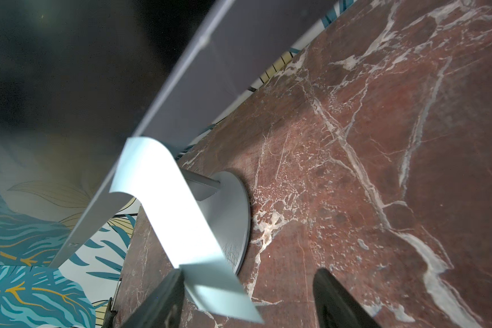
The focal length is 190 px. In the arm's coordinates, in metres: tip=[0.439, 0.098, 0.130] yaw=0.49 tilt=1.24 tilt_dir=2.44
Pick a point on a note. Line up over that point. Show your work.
Note: at (174, 214)
Where the gripper would land: (248, 277)
Error right in the picture ~ 0.003 m
Error up in the picture ~ 0.018 m
Picture right, in the arm's axes = (cos(yaw), sin(yaw)) = (cos(0.49), sin(0.49)) = (0.882, 0.471)
Picture up, in the arm's axes = (-sin(yaw), cos(yaw)) = (-0.471, 0.882)
Move = error right * picture right + error up * picture up = 0.003 * (0.882, 0.471) + 0.018 * (-0.471, 0.882) = (-0.006, 0.017) m
Goal = tip + move = (0.439, 0.098) + (-0.006, 0.017) = (0.433, 0.115) m
Length of the move = sqrt((-0.006)**2 + 0.017**2) = 0.018 m
Lined up before moving (within 0.02 m)? 0.018 < 0.02, so yes
